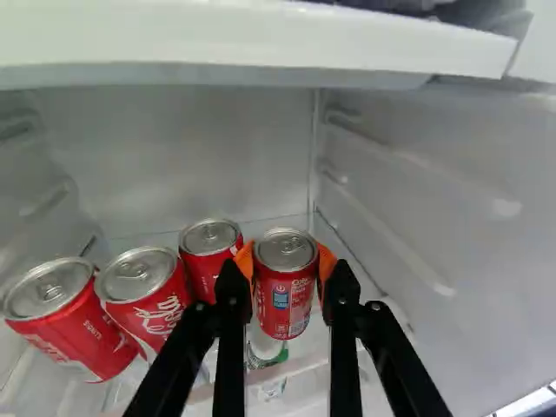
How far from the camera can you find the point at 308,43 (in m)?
0.07

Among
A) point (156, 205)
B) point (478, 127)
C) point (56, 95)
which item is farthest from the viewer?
point (156, 205)

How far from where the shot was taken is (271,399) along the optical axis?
0.30 meters

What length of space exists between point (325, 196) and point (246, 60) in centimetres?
32.7

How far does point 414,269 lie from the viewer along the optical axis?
0.21 meters

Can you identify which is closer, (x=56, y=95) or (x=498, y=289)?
(x=498, y=289)

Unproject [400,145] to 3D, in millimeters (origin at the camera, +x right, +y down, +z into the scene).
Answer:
(112, -73, 205)

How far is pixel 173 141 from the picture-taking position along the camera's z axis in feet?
0.98

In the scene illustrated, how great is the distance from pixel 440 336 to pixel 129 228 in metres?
0.45

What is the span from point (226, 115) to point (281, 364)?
0.32m

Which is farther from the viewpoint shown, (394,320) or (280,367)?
(280,367)

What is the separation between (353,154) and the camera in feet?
0.92

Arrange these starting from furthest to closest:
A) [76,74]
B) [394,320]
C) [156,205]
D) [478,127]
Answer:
1. [156,205]
2. [478,127]
3. [394,320]
4. [76,74]

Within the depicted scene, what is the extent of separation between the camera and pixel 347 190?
307 millimetres

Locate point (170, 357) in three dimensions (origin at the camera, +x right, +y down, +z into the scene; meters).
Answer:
(-0.054, 0.064, 0.094)

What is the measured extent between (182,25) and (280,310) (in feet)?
0.51

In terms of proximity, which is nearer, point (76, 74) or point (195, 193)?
point (76, 74)

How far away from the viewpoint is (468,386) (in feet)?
0.57

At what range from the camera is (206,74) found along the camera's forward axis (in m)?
0.07

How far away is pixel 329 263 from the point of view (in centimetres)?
14.6

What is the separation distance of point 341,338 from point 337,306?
20mm

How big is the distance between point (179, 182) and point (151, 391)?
1.008 feet

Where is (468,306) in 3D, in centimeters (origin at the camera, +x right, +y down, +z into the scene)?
(14.6, 7.1, 16.5)
